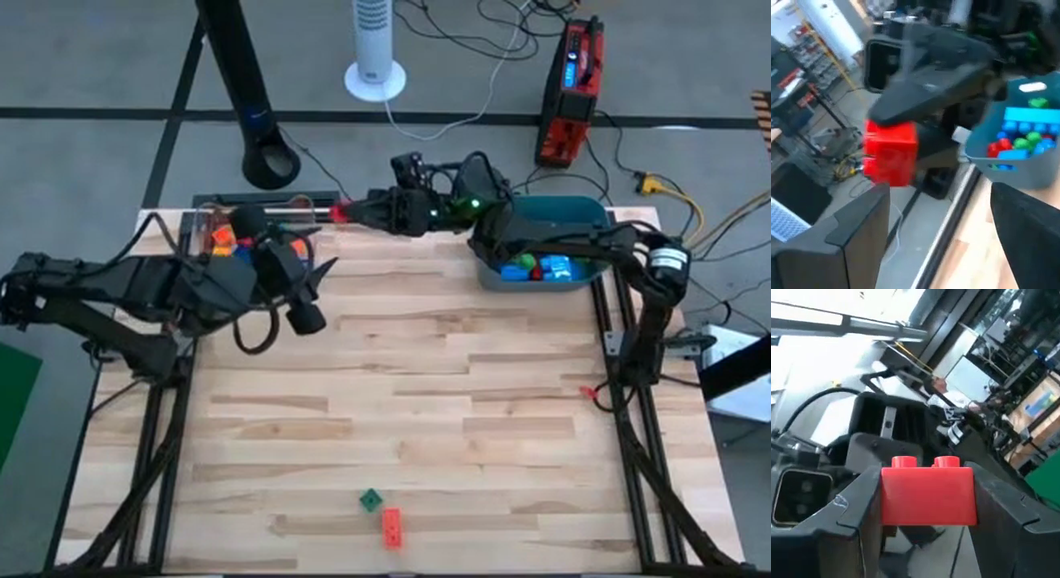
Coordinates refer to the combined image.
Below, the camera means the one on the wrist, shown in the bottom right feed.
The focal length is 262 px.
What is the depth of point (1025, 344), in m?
3.916
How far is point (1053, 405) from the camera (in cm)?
146.7
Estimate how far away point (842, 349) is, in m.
3.467
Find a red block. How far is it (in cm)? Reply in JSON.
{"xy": [928, 495], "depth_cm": 9.2}
